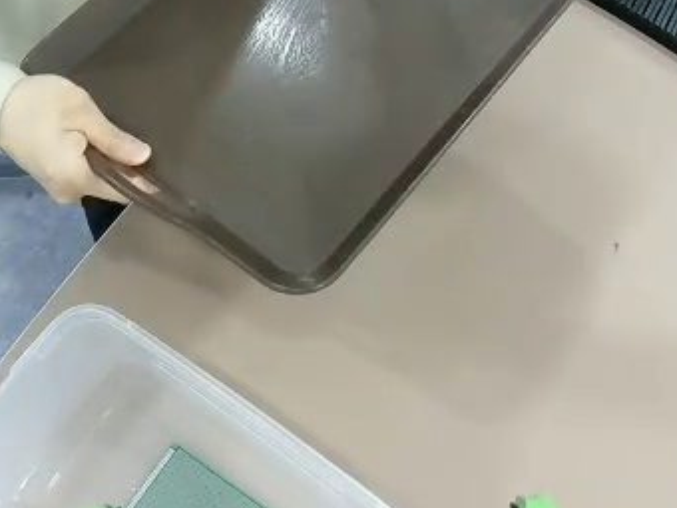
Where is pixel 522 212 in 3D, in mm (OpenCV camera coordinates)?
(178, -41, 680)

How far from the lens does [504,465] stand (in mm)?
588

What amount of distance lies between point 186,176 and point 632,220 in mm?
447

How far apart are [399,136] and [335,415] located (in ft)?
0.786

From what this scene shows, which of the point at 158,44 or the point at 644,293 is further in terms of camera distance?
the point at 644,293

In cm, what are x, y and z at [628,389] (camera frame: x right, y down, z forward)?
(26.9, 12.2, 62.0)

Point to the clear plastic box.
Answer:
(8, 427)

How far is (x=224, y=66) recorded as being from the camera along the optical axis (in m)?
0.534

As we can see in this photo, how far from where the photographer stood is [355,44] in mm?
547

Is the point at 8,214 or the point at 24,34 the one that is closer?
the point at 24,34

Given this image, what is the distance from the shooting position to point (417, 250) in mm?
658

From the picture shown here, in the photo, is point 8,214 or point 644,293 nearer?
point 644,293

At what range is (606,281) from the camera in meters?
0.658

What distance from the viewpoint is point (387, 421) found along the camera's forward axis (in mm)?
596

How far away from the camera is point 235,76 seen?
0.530m

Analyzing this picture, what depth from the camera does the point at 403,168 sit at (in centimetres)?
50.5

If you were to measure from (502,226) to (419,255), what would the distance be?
0.089m

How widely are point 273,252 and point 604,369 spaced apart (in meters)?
0.343
